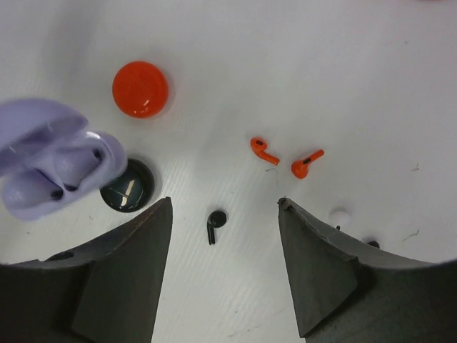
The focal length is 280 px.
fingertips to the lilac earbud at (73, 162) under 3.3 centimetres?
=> no
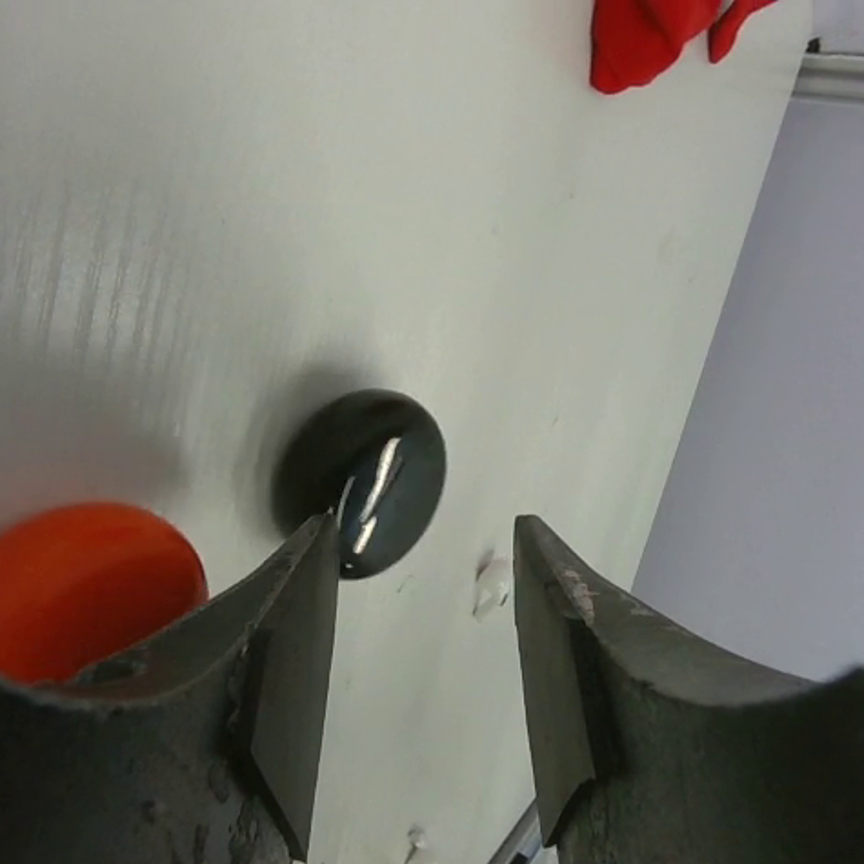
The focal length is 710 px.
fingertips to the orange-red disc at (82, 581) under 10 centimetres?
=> yes
